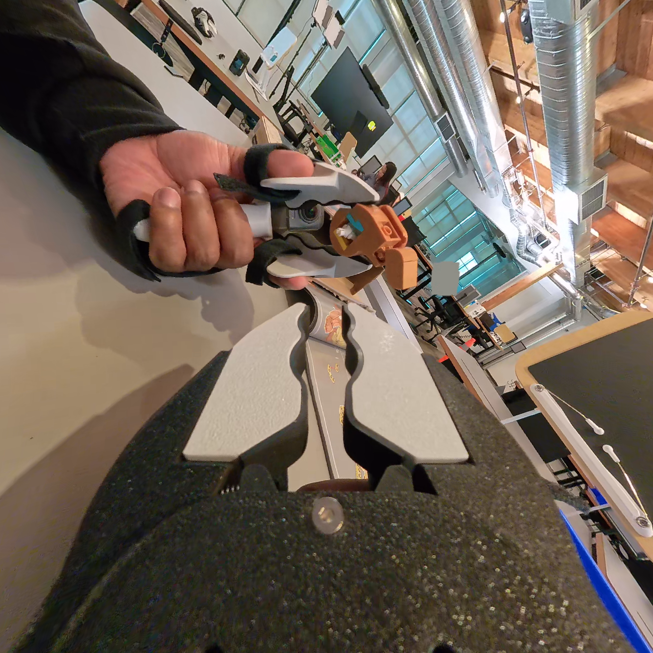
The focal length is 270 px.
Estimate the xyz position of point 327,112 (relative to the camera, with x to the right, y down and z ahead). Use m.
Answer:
(0.020, -3.579, 4.573)

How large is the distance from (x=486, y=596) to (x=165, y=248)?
0.202 meters

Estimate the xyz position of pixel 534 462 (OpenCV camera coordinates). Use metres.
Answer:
(1.197, 0.785, 1.579)

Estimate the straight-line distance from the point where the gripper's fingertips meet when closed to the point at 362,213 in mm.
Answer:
72

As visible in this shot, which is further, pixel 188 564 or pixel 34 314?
pixel 34 314

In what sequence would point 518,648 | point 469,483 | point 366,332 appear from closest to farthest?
point 518,648 < point 469,483 < point 366,332

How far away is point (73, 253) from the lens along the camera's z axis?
18.2 cm

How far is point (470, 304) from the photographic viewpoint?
168.41 inches

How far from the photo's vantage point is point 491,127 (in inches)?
179.74

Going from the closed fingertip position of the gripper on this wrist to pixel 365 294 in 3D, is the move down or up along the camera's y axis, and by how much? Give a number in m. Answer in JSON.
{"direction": "up", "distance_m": 0.061}

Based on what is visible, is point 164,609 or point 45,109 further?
point 45,109

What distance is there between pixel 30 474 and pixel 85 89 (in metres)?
0.253

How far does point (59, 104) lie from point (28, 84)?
0.019 metres

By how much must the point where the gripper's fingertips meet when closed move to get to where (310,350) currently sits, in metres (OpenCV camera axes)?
(-0.018, 0.037, 0.168)

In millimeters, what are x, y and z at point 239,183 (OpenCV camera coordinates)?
(-59, -98, 187)

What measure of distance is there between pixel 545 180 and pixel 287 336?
6.210 m

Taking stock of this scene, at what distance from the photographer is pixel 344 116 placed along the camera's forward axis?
4573mm

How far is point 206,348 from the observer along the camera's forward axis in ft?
0.707

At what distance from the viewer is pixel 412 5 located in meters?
3.894

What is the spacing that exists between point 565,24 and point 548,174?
9.472ft

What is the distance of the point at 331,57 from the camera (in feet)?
15.190

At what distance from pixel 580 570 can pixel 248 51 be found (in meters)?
6.612

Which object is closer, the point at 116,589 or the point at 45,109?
the point at 116,589

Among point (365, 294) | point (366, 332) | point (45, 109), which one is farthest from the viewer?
point (365, 294)

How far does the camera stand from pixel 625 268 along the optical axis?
4796 mm

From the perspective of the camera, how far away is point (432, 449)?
65mm

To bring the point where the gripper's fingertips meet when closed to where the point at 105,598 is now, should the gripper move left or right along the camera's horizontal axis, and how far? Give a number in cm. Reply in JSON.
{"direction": "left", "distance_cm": 3.2}
